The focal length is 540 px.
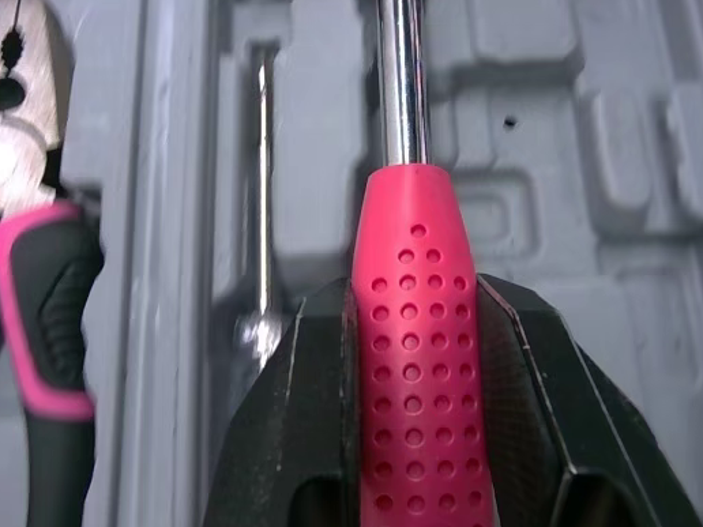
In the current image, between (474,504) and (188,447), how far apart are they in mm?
51

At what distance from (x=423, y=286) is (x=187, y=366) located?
48mm

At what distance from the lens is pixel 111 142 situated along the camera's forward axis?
0.377ft

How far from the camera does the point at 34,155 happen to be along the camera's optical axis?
0.379 ft

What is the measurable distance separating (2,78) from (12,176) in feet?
0.075

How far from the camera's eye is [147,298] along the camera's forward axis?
106mm

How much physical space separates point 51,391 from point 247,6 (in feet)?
0.305

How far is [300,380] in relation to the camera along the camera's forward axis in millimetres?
67

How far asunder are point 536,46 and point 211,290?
0.085m

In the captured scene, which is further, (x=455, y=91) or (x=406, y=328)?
(x=455, y=91)

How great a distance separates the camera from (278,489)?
0.057 m

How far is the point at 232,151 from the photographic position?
11.3 cm

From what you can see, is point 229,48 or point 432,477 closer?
point 432,477

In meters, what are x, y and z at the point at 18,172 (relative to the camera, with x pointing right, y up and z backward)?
(-0.070, 0.019, -0.115)

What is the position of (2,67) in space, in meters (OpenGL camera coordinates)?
(-0.076, 0.043, -0.118)

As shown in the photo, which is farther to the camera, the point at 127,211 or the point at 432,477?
the point at 127,211

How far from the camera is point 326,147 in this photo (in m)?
0.109

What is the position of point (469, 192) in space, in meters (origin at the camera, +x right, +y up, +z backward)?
(0.027, 0.016, -0.120)

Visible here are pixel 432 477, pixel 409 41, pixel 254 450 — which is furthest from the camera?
pixel 409 41

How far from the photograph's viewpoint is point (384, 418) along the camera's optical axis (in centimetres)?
8.4

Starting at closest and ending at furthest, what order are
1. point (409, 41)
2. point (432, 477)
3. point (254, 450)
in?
point (254, 450) < point (432, 477) < point (409, 41)

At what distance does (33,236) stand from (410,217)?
76mm

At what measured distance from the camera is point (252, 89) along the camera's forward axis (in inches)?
4.64
